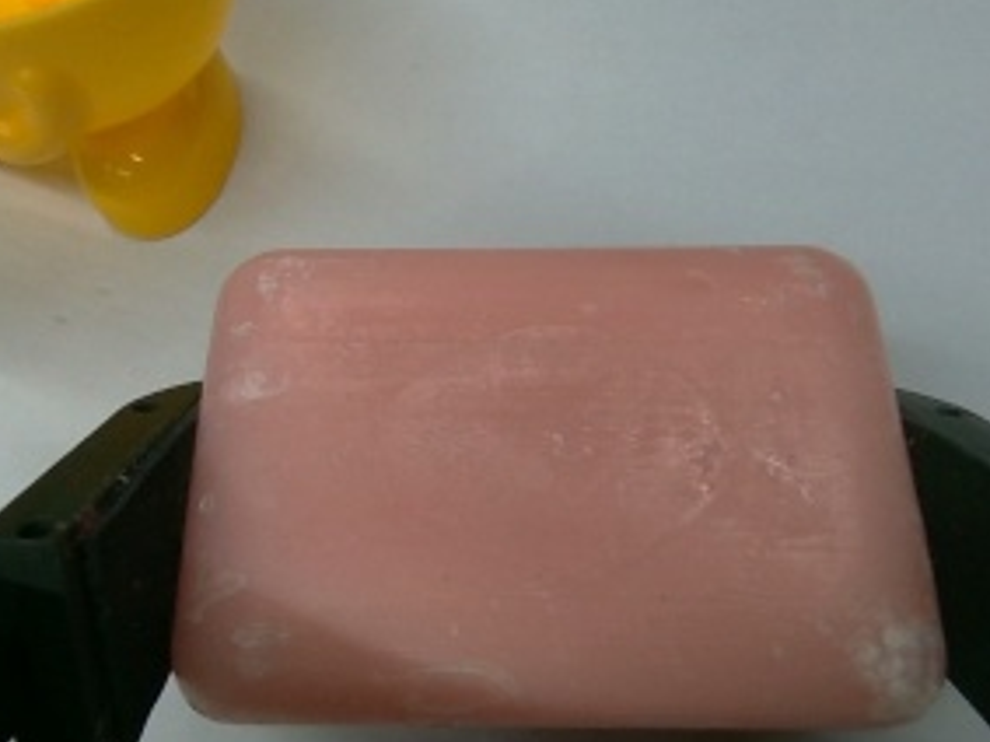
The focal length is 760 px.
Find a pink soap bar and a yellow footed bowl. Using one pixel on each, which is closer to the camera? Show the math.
Pink soap bar: pixel (557, 516), depth: about 7.1 cm
Yellow footed bowl: pixel (33, 71), depth: about 10.9 cm
Depths: 7.1 < 10.9
Closer: pink soap bar
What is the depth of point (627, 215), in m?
0.141
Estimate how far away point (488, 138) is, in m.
0.153
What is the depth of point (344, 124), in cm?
16.0
